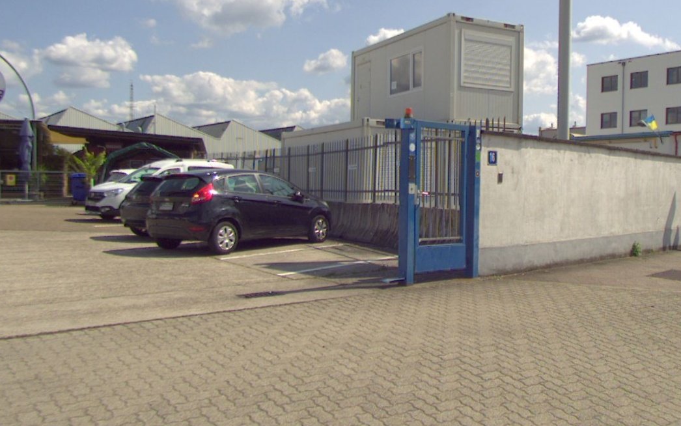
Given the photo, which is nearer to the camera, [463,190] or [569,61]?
[463,190]

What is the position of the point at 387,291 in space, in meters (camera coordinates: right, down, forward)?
(0.58, 0.90, 7.73)

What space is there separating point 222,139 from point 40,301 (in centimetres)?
7216

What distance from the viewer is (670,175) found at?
13487 mm

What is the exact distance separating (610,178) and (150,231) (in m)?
8.33

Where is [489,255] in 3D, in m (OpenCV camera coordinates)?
(2.12, 0.58, 9.01)

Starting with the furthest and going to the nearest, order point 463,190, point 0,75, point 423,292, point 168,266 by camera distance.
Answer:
point 0,75 > point 168,266 > point 463,190 > point 423,292

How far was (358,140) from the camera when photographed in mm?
15735

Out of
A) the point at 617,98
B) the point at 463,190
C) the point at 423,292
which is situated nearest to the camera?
the point at 423,292

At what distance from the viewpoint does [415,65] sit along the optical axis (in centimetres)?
1813

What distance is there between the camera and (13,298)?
7.42 meters

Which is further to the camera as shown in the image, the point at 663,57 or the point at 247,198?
the point at 663,57

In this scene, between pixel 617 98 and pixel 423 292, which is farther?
pixel 617 98

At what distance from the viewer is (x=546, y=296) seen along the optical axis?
7.68 m

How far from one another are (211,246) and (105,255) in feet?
5.98

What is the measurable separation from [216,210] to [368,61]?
10.8 metres

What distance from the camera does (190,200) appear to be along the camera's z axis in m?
11.2

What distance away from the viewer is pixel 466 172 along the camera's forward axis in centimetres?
874

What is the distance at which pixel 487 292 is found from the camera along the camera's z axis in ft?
25.5

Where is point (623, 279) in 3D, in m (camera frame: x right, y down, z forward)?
(4.15, 0.93, 9.13)

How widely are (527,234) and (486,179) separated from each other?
1.20 metres

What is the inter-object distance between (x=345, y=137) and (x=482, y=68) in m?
4.05

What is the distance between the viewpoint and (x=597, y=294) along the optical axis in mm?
7890
